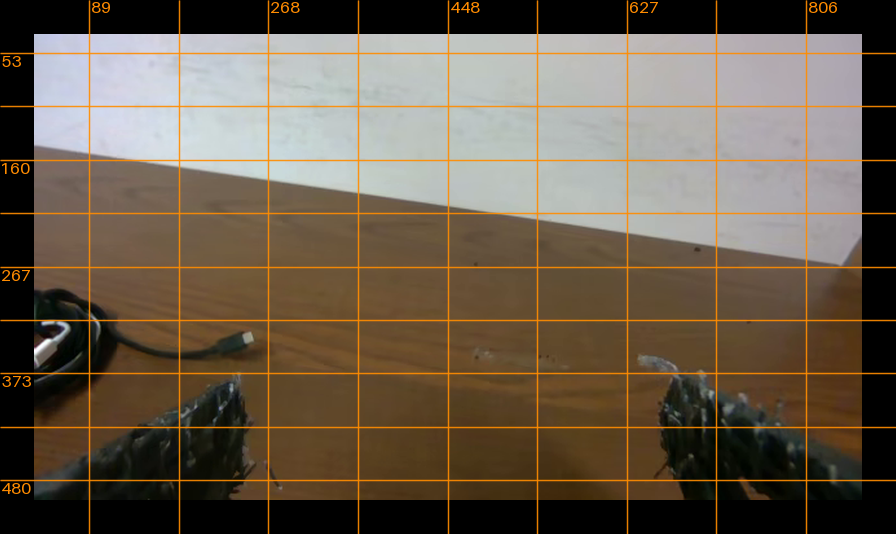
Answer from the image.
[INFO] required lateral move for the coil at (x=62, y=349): left
